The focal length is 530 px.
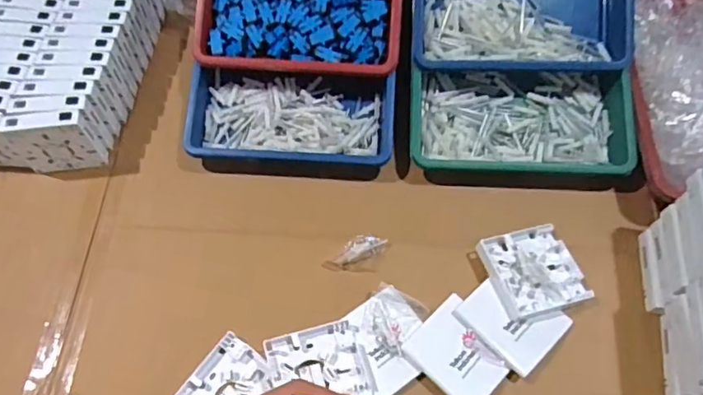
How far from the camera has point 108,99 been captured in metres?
0.61

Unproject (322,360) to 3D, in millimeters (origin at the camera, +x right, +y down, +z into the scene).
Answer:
(-28, 154, 498)

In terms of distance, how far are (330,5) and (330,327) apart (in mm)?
374

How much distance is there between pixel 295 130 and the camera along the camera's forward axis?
2.033 ft

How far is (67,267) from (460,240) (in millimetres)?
437

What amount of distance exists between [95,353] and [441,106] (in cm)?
46.3

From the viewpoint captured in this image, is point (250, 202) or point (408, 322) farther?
point (250, 202)

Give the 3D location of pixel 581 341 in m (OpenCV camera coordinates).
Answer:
(0.223, 0.140, 0.533)

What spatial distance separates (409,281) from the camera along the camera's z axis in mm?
606

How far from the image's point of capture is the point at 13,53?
596 mm

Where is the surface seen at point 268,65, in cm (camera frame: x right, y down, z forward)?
(-9.8, -15.5, 62.3)

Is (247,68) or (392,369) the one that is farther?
(247,68)

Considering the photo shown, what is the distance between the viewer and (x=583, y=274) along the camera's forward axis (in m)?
0.55

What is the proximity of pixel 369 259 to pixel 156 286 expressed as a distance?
0.747ft

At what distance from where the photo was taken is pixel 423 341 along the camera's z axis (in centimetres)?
51.3

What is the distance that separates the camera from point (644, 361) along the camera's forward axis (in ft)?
1.73

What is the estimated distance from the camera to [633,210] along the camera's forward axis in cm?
61.3

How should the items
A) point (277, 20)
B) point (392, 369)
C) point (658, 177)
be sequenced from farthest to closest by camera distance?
point (277, 20) > point (658, 177) > point (392, 369)

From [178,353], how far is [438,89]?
16.37 inches

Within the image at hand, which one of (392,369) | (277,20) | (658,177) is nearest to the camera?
(392,369)

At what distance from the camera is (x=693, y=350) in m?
0.47

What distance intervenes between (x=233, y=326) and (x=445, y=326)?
22.1 centimetres

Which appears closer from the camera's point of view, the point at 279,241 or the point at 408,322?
the point at 408,322
